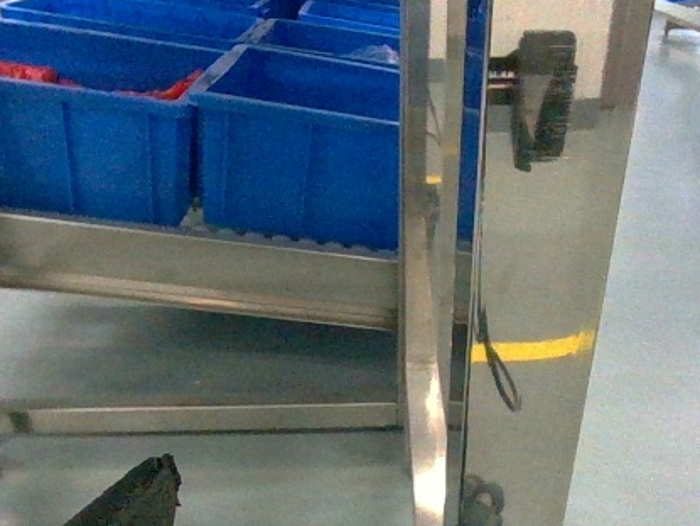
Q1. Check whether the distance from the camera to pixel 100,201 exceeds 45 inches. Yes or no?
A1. No

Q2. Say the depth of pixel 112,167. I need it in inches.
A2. 34.1 inches

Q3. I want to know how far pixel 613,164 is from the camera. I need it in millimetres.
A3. 169 millimetres

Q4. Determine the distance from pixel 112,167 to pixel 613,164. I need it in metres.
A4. 0.789 metres

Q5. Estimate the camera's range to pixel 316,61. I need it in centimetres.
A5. 112.2 centimetres

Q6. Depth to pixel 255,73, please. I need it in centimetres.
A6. 111.4 centimetres

